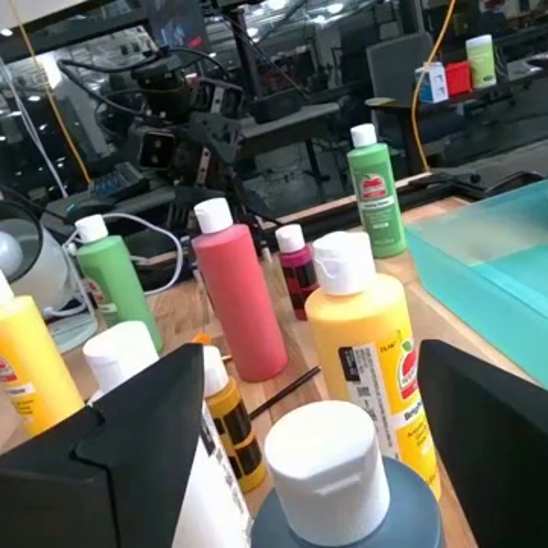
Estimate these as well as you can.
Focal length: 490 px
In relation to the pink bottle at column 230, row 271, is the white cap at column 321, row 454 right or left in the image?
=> right
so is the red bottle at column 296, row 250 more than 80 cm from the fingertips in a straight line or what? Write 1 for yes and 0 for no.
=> 0
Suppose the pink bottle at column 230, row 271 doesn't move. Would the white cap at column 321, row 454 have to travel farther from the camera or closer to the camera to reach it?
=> farther
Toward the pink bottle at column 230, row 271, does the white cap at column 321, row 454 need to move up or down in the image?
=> up
